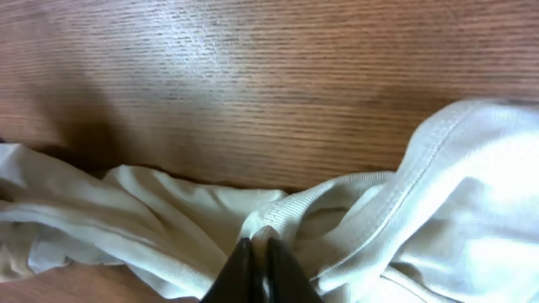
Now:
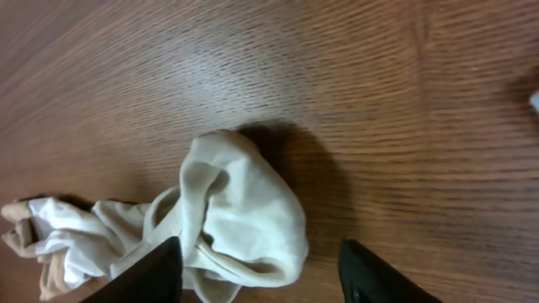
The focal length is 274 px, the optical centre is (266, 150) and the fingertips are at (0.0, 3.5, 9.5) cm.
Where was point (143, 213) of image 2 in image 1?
[229, 203]
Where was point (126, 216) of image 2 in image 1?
[190, 201]
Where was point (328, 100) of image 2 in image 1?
out of view
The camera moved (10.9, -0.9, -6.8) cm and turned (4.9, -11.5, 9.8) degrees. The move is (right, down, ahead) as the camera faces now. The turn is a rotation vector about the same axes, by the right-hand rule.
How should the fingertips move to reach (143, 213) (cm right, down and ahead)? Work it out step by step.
In image 1: (229, 203)
Lens distortion: small
Corrected for the turn = (229, 203) rotated by (-4.9, 11.5, -9.8) degrees = (296, 228)
Parallax in x = 296 - 143 = 153 px
Pixels from centre = 296 - 266 = 30 px
Depth = (focal length × move right - pixels from centre × move ahead) / parallax = (274 × 10.9 - 30 × (-6.8)) / 153 = (2986.6 - (-204)) / 153 = 3190.6 / 153 = 20.9 cm
Right of the camera = (x - centre x) × depth / focal length = (143 - 266) × 20.9 / 274 = -9.4 cm
Down from the camera = (y - centre y) × depth / focal length = (213 - 150) × 20.9 / 274 = 4.8 cm
Offset = (right, down, depth) - fingertips = (-9.4, 4.8, 20.9) - (0.0, 3.5, 9.5) = (-9.4, 1.3, 11.4) cm
Between the fingers? no
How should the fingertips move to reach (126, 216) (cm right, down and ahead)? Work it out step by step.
In image 1: (190, 201)
Lens distortion: small
Corrected for the turn = (190, 201) rotated by (-4.9, 11.5, -9.8) degrees = (257, 231)
Parallax in x = 257 - 126 = 131 px
Pixels from centre = 257 - 266 = -9 px
Depth = (focal length × move right - pixels from centre × move ahead) / parallax = (274 × 10.9 - (-9) × (-6.8)) / 131 = (2986.6 - 61.2) / 131 = 2925.4 / 131 = 22.3 cm
Right of the camera = (x - centre x) × depth / focal length = (126 - 266) × 22.3 / 274 = -11.4 cm
Down from the camera = (y - centre y) × depth / focal length = (216 - 150) × 22.3 / 274 = 5.4 cm
Offset = (right, down, depth) - fingertips = (-11.4, 5.4, 22.3) - (0.0, 3.5, 9.5) = (-11.4, 1.9, 12.8) cm
Between the fingers? no
